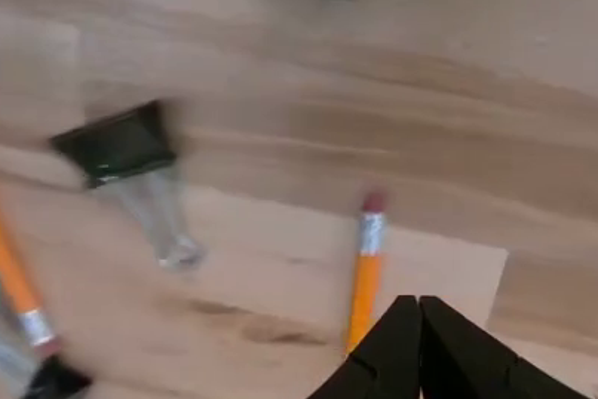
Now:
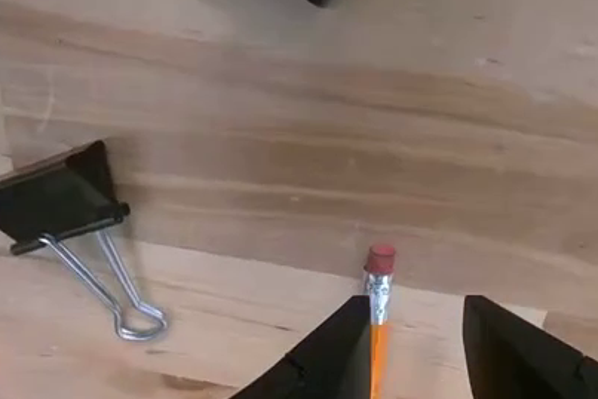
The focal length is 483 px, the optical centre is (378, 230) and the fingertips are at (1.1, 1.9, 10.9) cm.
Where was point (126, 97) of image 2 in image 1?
[181, 66]
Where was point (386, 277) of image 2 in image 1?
[379, 218]
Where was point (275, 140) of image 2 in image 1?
[297, 103]
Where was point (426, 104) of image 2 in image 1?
[416, 78]
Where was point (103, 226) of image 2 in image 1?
[155, 169]
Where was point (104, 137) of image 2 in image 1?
[159, 97]
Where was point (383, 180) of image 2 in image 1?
[382, 138]
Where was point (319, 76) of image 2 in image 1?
[334, 54]
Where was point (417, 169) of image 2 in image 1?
[410, 130]
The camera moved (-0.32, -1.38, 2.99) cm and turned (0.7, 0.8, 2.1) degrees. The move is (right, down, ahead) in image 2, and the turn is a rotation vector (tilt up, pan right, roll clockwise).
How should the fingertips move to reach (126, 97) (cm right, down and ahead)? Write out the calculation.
Match in image 1: (181, 66)
Lens distortion: small
Without the rotation = (181, 66) rotated by (-0.7, -0.8, -2.1) degrees = (168, 79)
Disparity in x = 168 - 126 = 42 px
Pixels from centre = 168 - 378 = -210 px
Depth = (focal length × move right - pixels from centre × move ahead) / disparity = (483 × (-0.32) - (-210) × 2.99) / 42 = (-154.56 - (-627.9)) / 42 = 473.34 / 42 = 11.3 cm
Right of the camera = (x - centre x) × depth / focal length = (126 - 378) × 11.3 / 483 = -5.9 cm
Down from the camera = (y - centre y) × depth / focal length = (97 - 230) × 11.3 / 483 = -3.1 cm
Offset = (right, down, depth) - fingertips = (-5.9, -3.1, 11.3) - (1.1, 1.9, 10.9) = (-7.0, -5.0, 0.4) cm
Between the fingers? no
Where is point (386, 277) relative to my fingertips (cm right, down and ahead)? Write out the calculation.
Match in image 1: (379, 218)
Lens distortion: small
Without the rotation = (379, 218) rotated by (-0.7, -0.8, -2.1) degrees = (372, 224)
Disparity in y = 224 - 277 = -53 px
Pixels from centre = 224 - 230 = -6 px
Depth = (focal length × move down - pixels from centre × move ahead) / disparity = (483 × (-1.38) - (-6) × 2.99) / (-53) = (-666.54 - (-17.94)) / (-53) = -648.6 / (-53) = 12.2 cm
Right of the camera = (x - centre x) × depth / focal length = (386 - 378) × 12.2 / 483 = 0.2 cm
Down from the camera = (y - centre y) × depth / focal length = (277 - 230) × 12.2 / 483 = 1.2 cm
Offset = (right, down, depth) - fingertips = (0.2, 1.2, 12.2) - (1.1, 1.9, 10.9) = (-0.9, -0.7, 1.3) cm
Between the fingers? maybe
